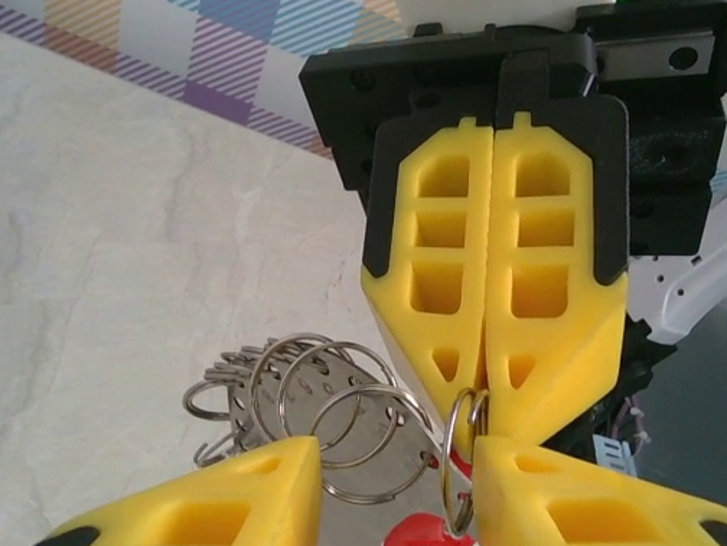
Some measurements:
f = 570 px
| the point at (139, 57)/the point at (81, 334) farther from lens | The point at (139, 57). |
| the point at (312, 61)/the point at (620, 156) closer to camera | The point at (620, 156). |
| closest between the point at (113, 325) and the point at (51, 438) | The point at (51, 438). |
| depth of the point at (280, 309) | 52 cm. |
| the point at (139, 57) to the point at (620, 156) dist | 73 cm. |
